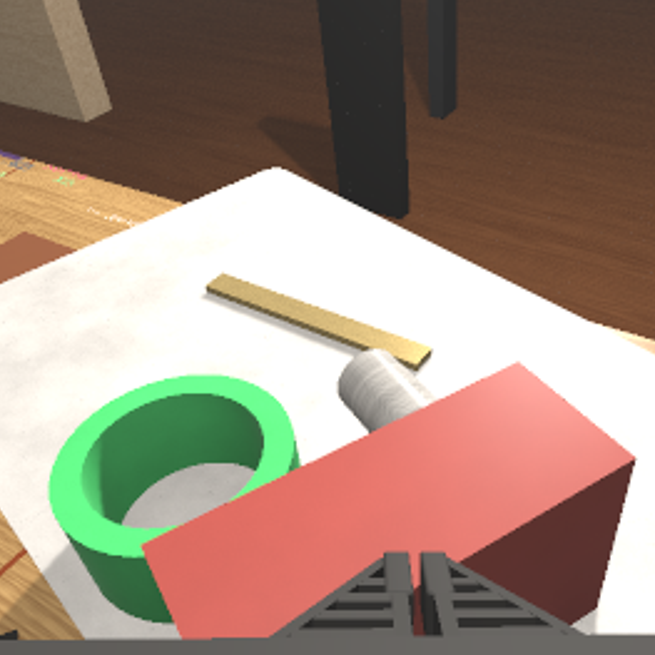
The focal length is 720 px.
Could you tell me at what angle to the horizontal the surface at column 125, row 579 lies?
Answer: 90 deg
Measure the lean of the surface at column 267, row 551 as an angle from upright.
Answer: 90 deg
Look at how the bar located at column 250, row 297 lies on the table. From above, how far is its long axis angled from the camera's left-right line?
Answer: 37 deg
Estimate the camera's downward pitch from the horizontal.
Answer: 37 deg
